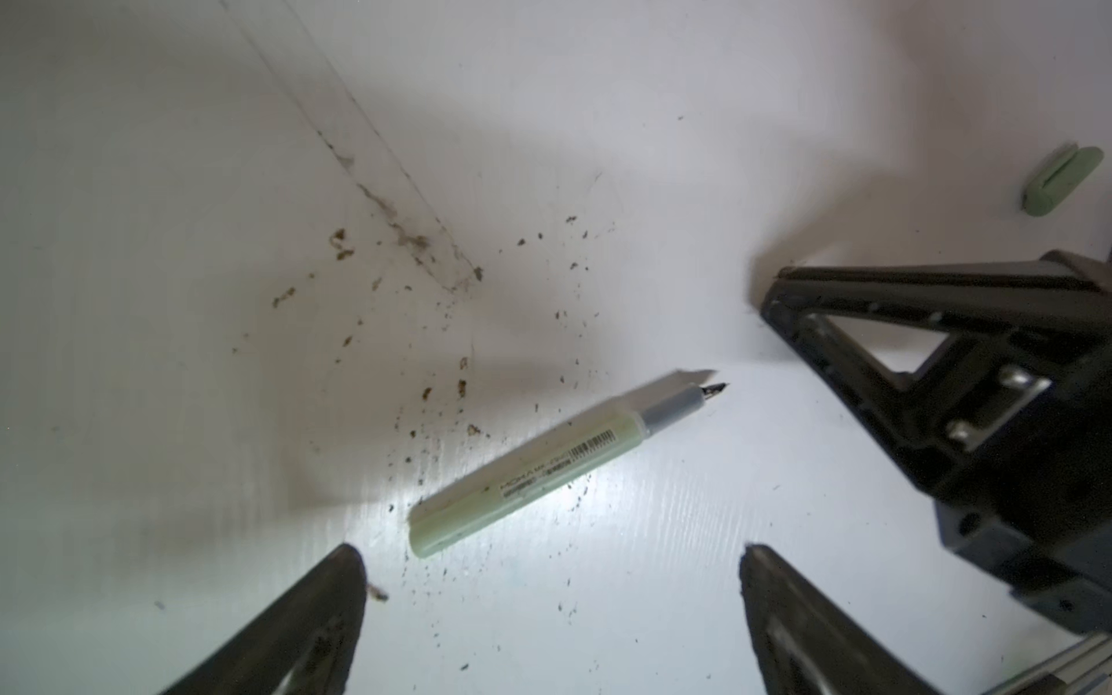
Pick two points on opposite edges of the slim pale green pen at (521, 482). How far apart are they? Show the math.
Actual span ~ 11.4 cm
Edge pixels: (410, 542), (703, 386)
Apparent span = sqrt((703 - 410)**2 + (542 - 386)**2) = 332 px
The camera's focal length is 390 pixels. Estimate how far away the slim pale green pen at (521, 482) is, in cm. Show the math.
Distance = focal length * actual span / apparent span = 390 * 11.4 / 332 = 13.4 cm
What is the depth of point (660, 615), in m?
0.16
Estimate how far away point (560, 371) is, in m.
0.13
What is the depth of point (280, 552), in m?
0.11
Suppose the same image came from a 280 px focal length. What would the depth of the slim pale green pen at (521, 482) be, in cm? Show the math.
Distance = focal length * actual span / apparent span = 280 * 11.4 / 332 = 9.6 cm
